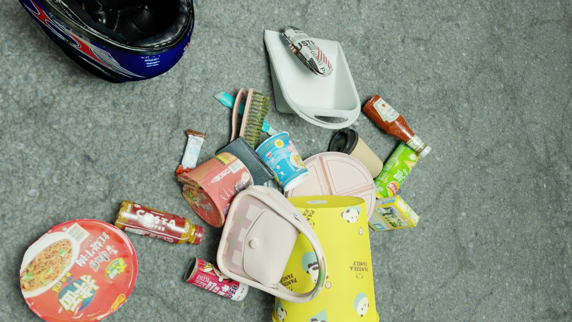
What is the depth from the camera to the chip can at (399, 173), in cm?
110.2
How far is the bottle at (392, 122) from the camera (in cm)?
108.1
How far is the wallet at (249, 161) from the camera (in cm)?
90.9
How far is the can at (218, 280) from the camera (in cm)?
88.3
